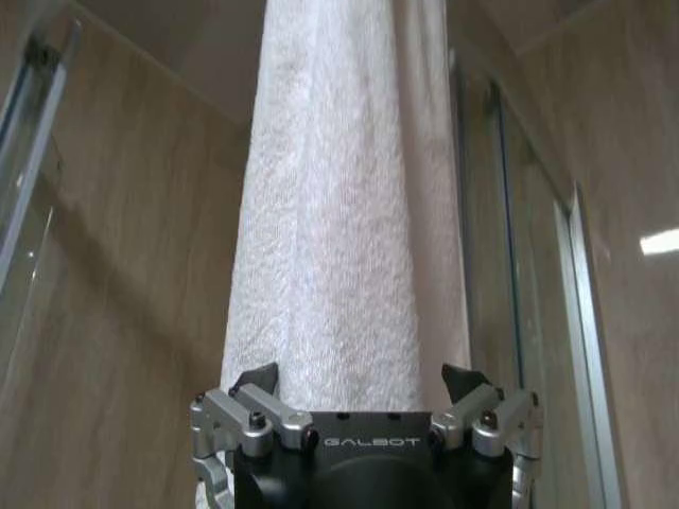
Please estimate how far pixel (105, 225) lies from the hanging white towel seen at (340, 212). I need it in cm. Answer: Roughly 88.6 cm.
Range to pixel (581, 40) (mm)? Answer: Roughly 829 mm from the viewpoint.
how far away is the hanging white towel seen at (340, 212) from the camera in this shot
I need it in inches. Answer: The hanging white towel seen at (340, 212) sits about 7.8 in away.
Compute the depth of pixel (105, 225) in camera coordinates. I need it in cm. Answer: That's 85.2 cm.
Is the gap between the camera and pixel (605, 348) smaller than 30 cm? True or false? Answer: False
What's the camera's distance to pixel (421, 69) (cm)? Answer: 34.3 cm.
